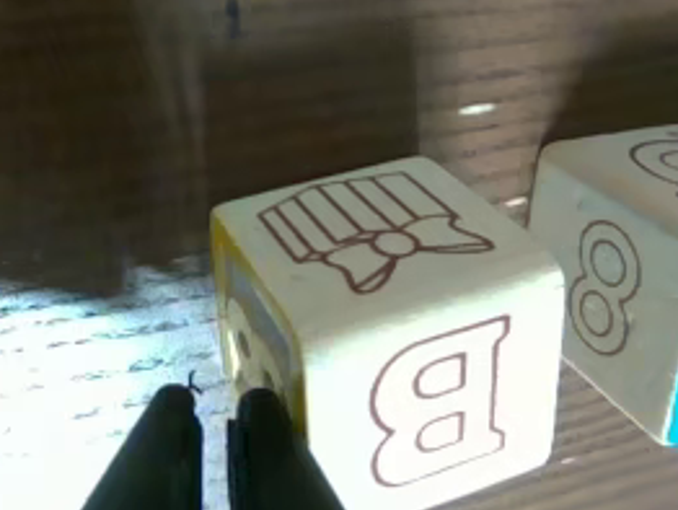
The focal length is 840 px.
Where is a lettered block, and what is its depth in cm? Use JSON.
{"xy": [392, 291], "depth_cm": 8.6}
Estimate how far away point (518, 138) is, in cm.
12.0
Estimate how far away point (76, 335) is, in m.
0.107
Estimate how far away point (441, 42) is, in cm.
11.0
